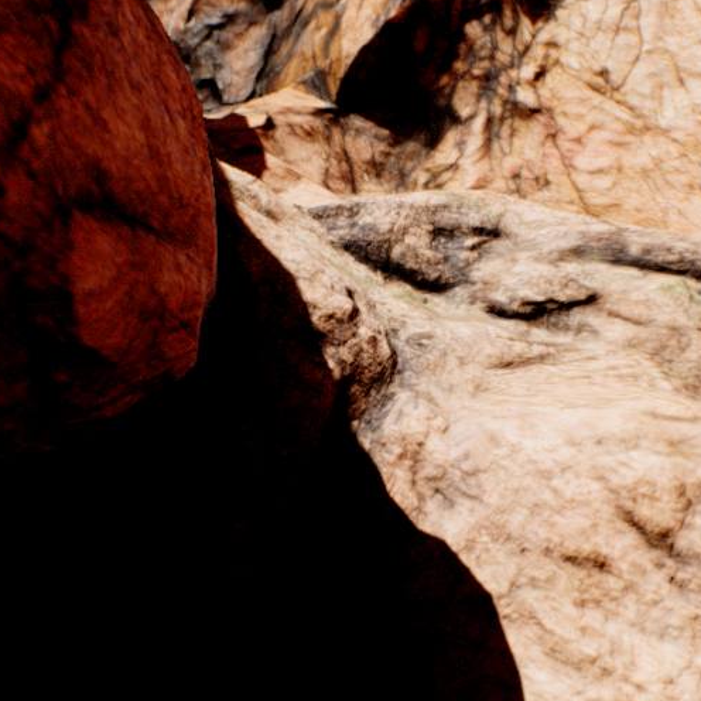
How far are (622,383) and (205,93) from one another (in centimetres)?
1473

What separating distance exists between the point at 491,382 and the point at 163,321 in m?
3.23

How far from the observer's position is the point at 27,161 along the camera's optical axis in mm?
2024

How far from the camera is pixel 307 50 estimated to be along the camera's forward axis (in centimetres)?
1257

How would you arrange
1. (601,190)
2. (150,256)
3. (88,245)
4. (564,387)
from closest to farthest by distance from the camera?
1. (88,245)
2. (150,256)
3. (564,387)
4. (601,190)

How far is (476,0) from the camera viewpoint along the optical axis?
12227mm

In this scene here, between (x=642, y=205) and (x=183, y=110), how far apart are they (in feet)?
37.3

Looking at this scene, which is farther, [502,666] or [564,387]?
[564,387]

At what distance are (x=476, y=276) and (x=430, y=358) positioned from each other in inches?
56.3

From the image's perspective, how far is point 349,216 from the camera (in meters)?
6.16

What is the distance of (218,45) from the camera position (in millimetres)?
14033

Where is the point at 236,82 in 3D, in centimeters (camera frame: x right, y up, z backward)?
(-338, 798, -1388)

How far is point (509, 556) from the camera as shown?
3.52 m

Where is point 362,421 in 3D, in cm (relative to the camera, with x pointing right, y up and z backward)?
(13, -76, -471)

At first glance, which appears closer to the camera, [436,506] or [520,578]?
[520,578]

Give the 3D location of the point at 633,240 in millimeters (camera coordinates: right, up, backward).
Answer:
(3236, 1240, -5079)

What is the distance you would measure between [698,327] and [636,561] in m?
2.66

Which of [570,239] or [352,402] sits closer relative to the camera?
[352,402]

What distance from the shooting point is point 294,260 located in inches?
201

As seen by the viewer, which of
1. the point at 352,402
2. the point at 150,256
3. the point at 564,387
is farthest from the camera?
the point at 352,402

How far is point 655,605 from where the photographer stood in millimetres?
2945

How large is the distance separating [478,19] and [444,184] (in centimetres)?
479

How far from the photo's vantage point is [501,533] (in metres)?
3.62
